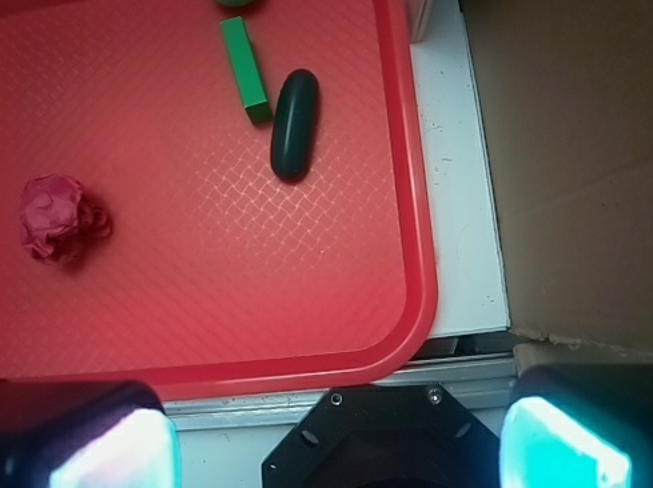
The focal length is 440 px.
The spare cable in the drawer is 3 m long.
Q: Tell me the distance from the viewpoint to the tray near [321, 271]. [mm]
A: 293 millimetres
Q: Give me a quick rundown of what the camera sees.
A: A red tray with a textured surface holds a crumpled pinkish-red wad, a green rectangular block and a dark, rounded oblong object, with part of another green item at the top edge. Cardboard is on the right, and black gripper hardware with two brightly lit tips shows along the bottom.
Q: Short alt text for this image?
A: Small objects on a red tray
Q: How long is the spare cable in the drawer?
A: 3 m
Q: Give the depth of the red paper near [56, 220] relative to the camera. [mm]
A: 267 millimetres
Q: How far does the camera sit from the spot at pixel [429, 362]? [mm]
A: 285 millimetres
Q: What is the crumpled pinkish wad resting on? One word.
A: Tray
